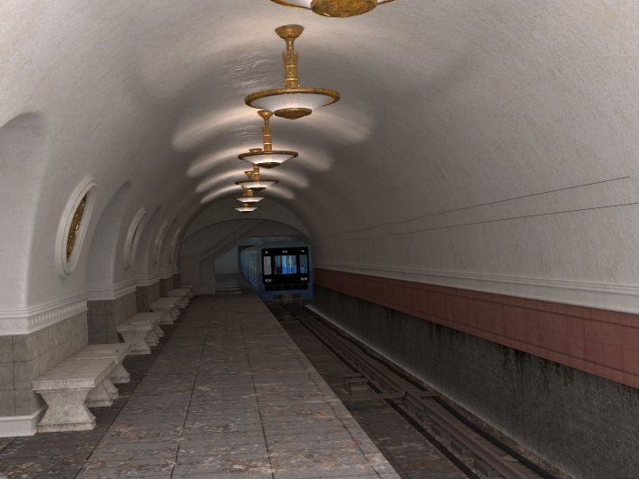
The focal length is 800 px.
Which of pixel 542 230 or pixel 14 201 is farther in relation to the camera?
pixel 542 230

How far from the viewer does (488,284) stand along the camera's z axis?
37.2ft

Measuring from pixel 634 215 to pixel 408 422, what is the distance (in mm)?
6607

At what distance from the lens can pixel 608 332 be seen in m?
7.90

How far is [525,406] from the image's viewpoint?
1046cm

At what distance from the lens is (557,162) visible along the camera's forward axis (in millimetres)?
8182

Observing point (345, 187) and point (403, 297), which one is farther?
point (345, 187)

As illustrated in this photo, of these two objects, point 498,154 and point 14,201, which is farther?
point 498,154

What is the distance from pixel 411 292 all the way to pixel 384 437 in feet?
15.3

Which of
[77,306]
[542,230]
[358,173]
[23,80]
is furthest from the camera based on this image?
[358,173]

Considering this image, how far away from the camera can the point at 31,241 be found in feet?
25.0

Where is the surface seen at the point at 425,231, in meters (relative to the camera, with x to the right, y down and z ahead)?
(1.87, -0.14, 14.32)

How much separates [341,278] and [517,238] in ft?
52.0

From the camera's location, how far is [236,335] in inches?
643

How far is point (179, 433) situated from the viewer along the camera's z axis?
7481 mm

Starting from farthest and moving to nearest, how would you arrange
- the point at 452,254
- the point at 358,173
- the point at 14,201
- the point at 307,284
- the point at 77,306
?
1. the point at 307,284
2. the point at 358,173
3. the point at 452,254
4. the point at 77,306
5. the point at 14,201

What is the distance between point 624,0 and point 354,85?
547 cm

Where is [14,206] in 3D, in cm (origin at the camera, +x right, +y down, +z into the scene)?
(-288, -31, 744)

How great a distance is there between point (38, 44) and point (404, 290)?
1217cm

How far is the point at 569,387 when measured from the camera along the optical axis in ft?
29.8

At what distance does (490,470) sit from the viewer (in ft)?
30.6

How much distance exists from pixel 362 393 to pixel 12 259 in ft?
28.9

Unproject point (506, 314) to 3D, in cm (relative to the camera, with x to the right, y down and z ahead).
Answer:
(245, 99, 1072)
